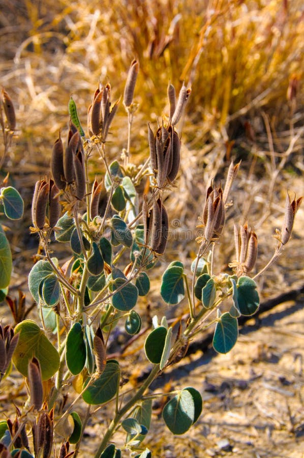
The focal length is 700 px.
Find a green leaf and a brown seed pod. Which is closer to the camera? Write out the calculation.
Green leaf: pixel (35, 349), depth ≈ 34.0 cm
Brown seed pod: pixel (58, 164), depth ≈ 28.8 cm
Compare the depths: 28.8 < 34.0
Closer: brown seed pod
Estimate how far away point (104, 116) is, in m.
0.34
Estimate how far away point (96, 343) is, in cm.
32.4
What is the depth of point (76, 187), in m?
0.29
